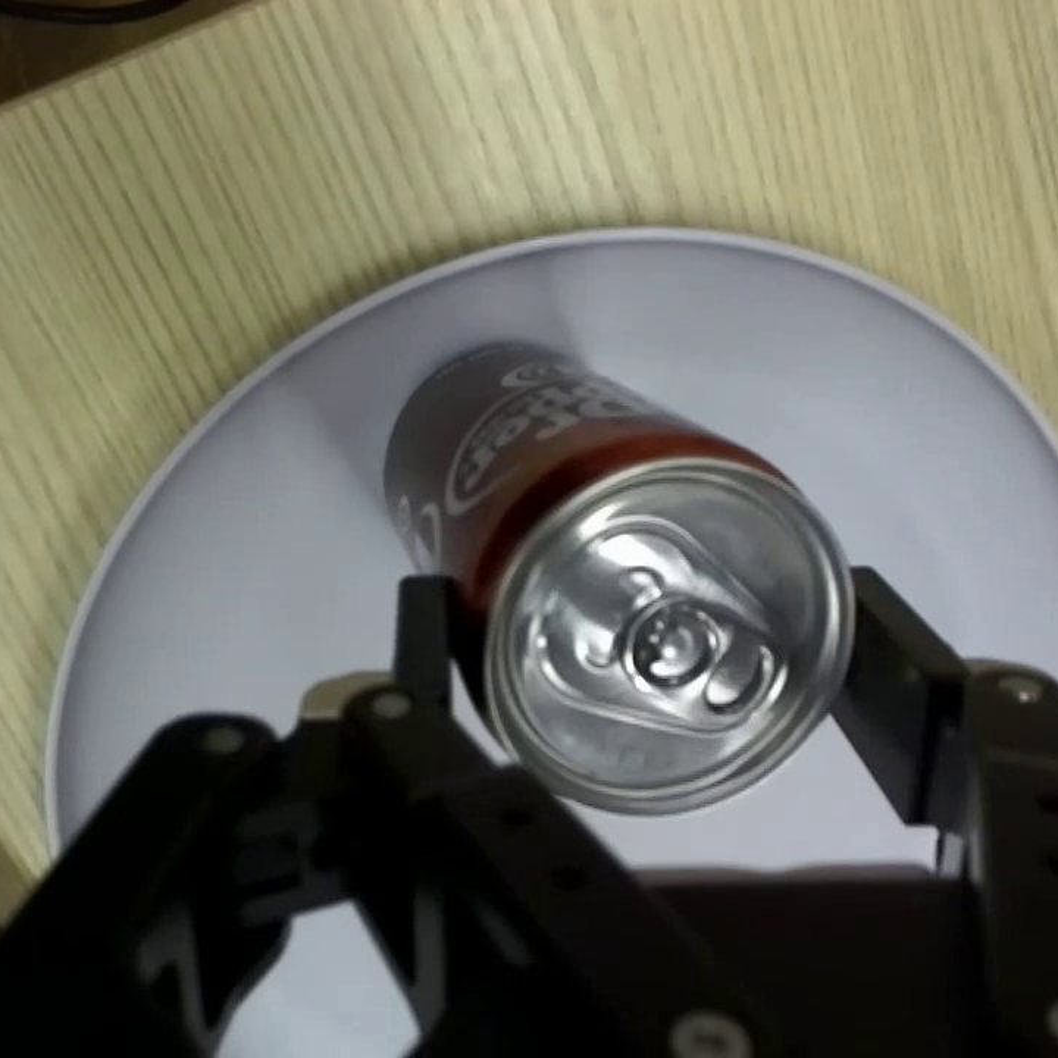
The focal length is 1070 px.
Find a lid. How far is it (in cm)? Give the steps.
Location: (670, 614)
Edge pixels: (488, 635), (850, 635)
Apparent size = 850 - 488 = 362 px
Real size ~ 5.1 cm
Depth = focal length * real size / apparent size = 1070 * 5.1 / 362 = 15.1 cm
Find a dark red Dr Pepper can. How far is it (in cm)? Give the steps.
Location: (631, 541)
Edge pixels: (485, 626), (790, 483)
Apparent size = sqrt((790 - 485)**2 + (626 - 483)**2) = 337 px
Real size ~ 4.7 cm
Depth = focal length * real size / apparent size = 1070 * 4.7 / 337 = 14.9 cm
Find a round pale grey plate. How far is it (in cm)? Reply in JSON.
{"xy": [775, 343], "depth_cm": 24.3}
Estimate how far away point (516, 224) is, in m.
0.234
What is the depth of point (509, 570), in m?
0.147
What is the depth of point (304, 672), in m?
0.256
